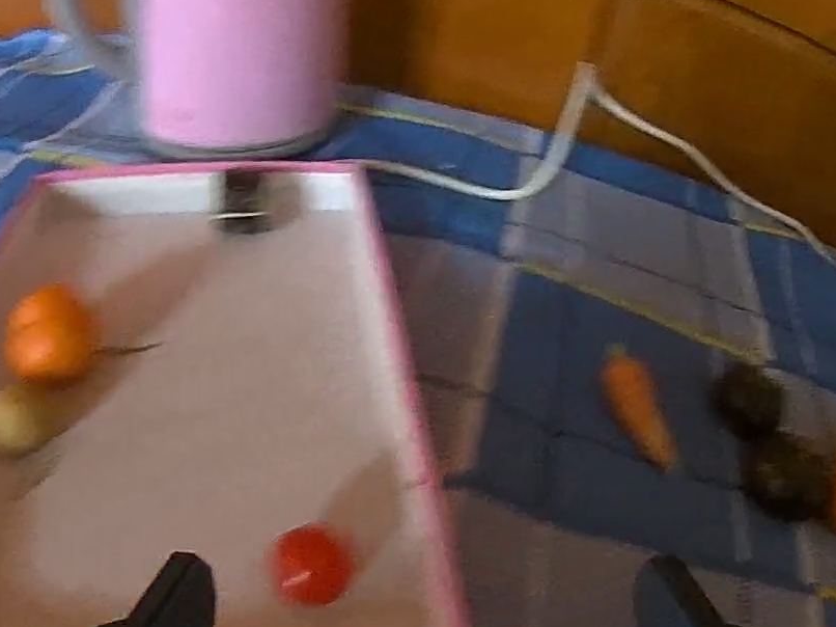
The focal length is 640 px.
Suppose the camera faces due south. Is the red tomato at (x=311, y=566) on the east or west side of the carrot?
Options: east | west

east

If you sort the pale round fruit at (x=14, y=417) and the carrot by x ascending, which is at index 0, the pale round fruit at (x=14, y=417) or the carrot?
Options: the carrot | the pale round fruit

the pale round fruit

If a finger tracing straight across the picture must touch the pale round fruit at (x=14, y=417) before the red tomato at (x=311, y=566), does it start from the left or right?
Options: left | right

left

If this photo were converted to a disparity image with closer points shown lighter, which would be lighter, the red tomato at (x=311, y=566) or the carrot?
Options: the carrot | the red tomato

the red tomato

